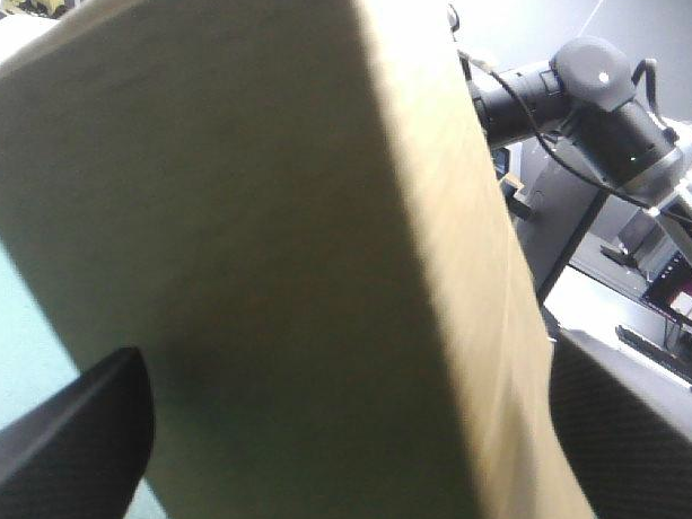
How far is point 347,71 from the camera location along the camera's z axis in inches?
3.41

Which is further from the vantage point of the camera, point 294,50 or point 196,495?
point 196,495

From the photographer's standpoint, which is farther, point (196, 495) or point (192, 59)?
point (196, 495)

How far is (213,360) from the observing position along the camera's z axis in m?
0.12

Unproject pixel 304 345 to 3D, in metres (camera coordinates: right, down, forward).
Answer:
(-0.008, 0.017, 0.108)

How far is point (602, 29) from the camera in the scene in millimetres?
2147

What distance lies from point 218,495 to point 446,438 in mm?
58

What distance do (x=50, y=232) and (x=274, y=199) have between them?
5.0 centimetres

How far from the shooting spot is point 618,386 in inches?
3.71

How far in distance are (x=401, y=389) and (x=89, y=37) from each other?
0.08 meters

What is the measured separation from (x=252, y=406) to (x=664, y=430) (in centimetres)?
7.4

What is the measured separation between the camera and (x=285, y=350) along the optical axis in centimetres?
11.0

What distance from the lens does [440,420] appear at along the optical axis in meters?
0.10

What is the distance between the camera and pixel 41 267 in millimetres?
117

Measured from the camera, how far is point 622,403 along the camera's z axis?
9.3 cm

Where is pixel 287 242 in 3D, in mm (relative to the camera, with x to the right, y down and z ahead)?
(-11, -3, 100)

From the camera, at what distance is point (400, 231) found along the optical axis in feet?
0.31

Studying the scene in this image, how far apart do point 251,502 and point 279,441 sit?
0.80 inches

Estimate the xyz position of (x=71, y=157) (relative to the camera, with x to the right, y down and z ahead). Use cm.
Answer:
(-5.1, -1.9, 10.4)

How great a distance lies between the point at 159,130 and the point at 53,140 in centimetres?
2.2
